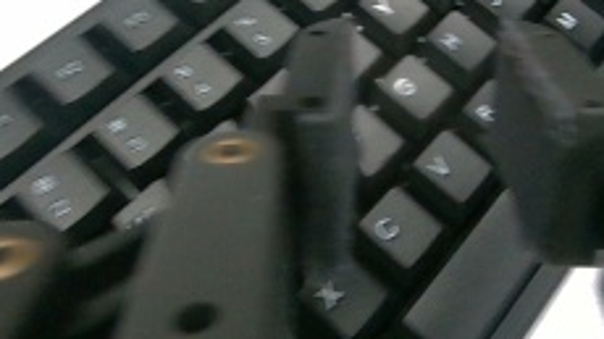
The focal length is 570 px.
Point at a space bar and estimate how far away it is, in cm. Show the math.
Pixel: (453, 316)
Opposite edges: (444, 268), (503, 312)
Span in pixels = sqrt((503 - 444)^2 + (312 - 268)^2) = 74 px
Physical span ≈ 1.5 cm
Depth = focal length * physical span / span in pixels = 570 * 1.5 / 74 = 11.6 cm
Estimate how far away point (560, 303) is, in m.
0.140
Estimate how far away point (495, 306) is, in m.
0.121
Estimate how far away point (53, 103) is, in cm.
12.6
